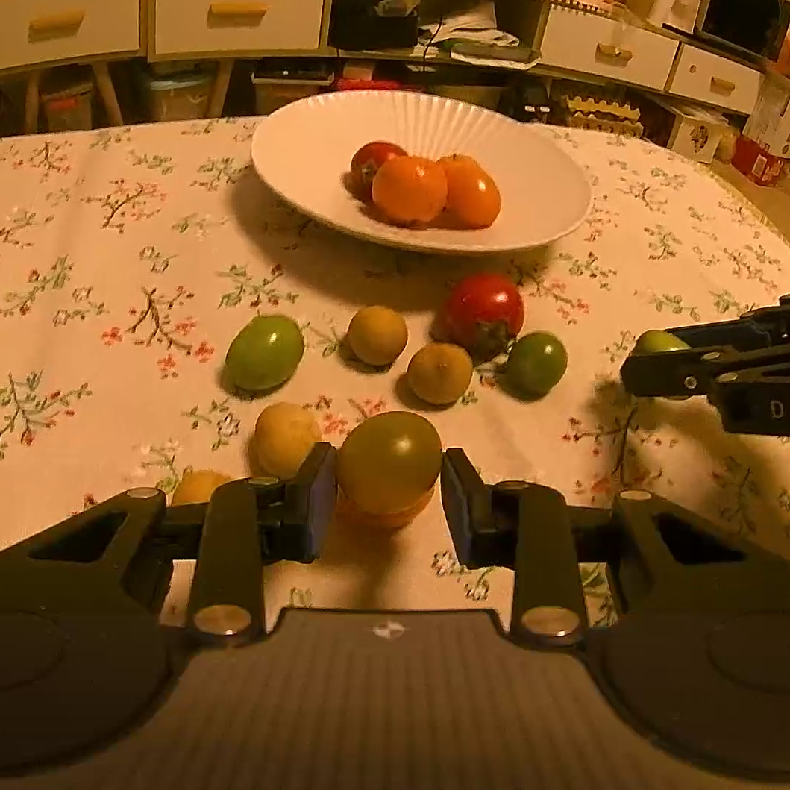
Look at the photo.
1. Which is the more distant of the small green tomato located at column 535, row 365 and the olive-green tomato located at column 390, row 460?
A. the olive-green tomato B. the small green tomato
B. the small green tomato
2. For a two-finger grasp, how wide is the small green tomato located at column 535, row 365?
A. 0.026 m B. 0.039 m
A. 0.026 m
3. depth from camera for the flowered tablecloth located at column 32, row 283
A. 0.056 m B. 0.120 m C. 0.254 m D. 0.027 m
C. 0.254 m
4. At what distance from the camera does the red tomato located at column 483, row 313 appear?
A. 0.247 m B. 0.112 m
A. 0.247 m
